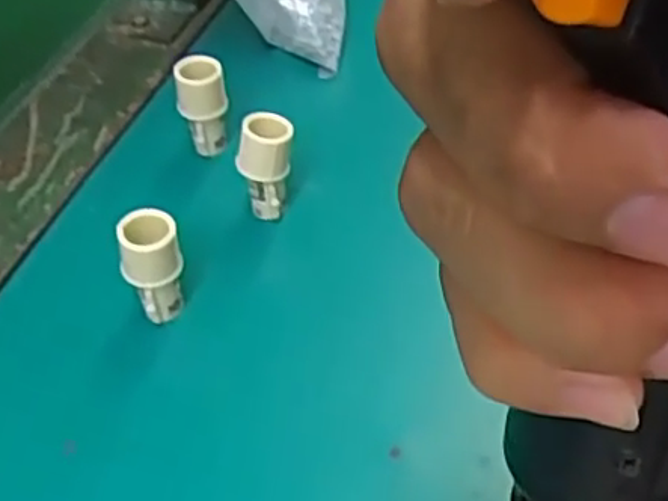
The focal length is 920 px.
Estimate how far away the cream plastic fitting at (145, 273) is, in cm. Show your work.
Endpoints: (145, 208), (158, 324)
Physical span ≈ 4.0 cm
Span in the image = √((158 − 145)² + (324 − 208)²) = 117 px
Depth = focal length × physical span / span in the image = 920 × 4.0 / 117 = 31.5 cm
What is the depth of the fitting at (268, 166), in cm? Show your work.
Endpoints: (274, 112), (258, 219)
Physical span ≈ 4.1 cm
Span in the image = √((274 − 258)² + (219 − 112)²) = 108 px
Depth = focal length × physical span / span in the image = 920 × 4.1 / 108 = 34.9 cm
